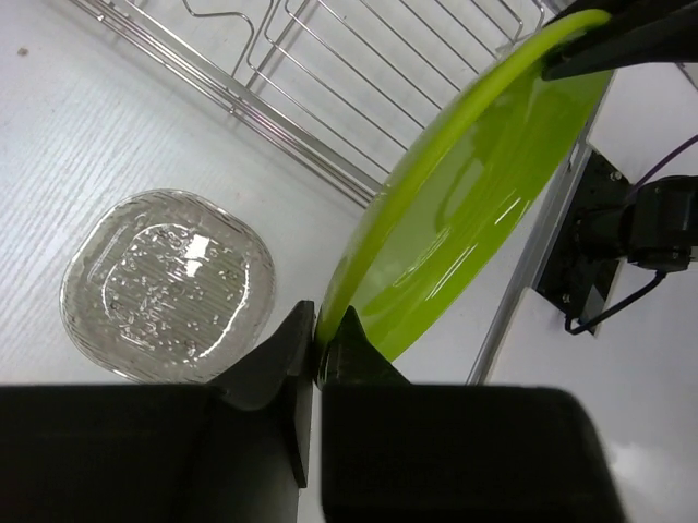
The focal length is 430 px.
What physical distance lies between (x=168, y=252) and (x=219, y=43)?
0.600 feet

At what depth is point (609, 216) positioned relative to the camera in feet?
1.526

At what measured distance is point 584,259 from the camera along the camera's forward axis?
51.1 cm

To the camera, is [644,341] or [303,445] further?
[644,341]

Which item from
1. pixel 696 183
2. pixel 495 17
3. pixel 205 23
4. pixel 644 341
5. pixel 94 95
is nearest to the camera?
pixel 94 95

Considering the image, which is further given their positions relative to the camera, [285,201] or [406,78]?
[406,78]

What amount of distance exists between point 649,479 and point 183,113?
71.1 centimetres

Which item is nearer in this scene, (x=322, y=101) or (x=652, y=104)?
(x=322, y=101)

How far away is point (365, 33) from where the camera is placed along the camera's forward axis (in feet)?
1.349

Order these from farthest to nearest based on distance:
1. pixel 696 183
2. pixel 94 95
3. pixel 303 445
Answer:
1. pixel 696 183
2. pixel 94 95
3. pixel 303 445

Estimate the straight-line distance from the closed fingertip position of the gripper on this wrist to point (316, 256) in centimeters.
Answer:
24.3

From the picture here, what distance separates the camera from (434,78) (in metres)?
0.440

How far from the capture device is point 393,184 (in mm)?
99

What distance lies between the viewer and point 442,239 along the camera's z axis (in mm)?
192

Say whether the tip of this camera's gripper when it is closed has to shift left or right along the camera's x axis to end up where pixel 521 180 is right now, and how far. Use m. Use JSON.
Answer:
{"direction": "right", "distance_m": 0.087}

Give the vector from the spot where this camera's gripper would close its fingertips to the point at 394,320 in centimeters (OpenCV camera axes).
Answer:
(3.0, 0.9, 4.8)

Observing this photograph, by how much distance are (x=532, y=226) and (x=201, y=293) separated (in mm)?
370

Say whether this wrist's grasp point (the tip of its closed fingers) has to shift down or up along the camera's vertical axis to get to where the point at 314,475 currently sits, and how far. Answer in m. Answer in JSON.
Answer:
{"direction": "down", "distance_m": 0.172}

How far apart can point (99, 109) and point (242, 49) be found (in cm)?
12.7

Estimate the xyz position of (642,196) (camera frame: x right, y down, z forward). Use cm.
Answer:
(30.0, -6.9, 42.0)

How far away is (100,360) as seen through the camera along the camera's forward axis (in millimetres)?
322

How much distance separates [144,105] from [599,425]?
1.993 ft

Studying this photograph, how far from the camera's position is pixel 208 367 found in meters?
0.342

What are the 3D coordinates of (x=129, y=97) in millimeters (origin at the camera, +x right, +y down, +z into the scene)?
(-166, -132, 334)

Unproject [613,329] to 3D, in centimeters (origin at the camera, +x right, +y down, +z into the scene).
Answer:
(34.6, 8.1, 53.8)

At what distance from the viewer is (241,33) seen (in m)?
0.367

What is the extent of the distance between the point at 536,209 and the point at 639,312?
0.219 m
